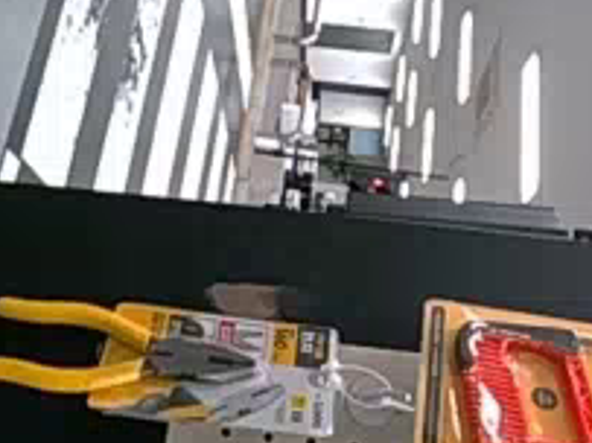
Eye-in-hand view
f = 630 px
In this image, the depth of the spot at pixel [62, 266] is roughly 47 centimetres.
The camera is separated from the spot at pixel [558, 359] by 37 centimetres.
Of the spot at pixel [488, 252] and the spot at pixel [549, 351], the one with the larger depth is the spot at pixel [488, 252].
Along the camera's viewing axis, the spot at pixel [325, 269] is 47 centimetres out.
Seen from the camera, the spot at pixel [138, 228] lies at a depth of 48 centimetres.
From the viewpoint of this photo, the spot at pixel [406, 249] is 48 centimetres away.
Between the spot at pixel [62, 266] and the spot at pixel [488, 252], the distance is 32 centimetres.
